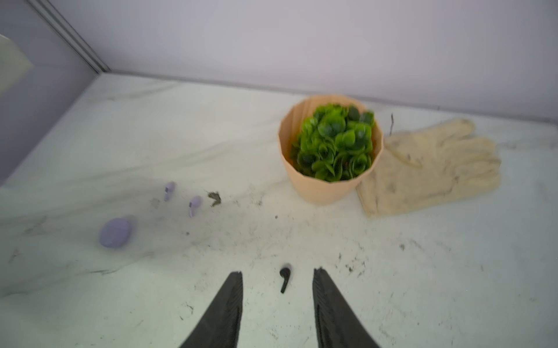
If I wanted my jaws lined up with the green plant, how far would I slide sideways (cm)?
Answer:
7.7 centimeters to the right.
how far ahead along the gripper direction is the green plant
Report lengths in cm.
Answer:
~17.8 centimeters.
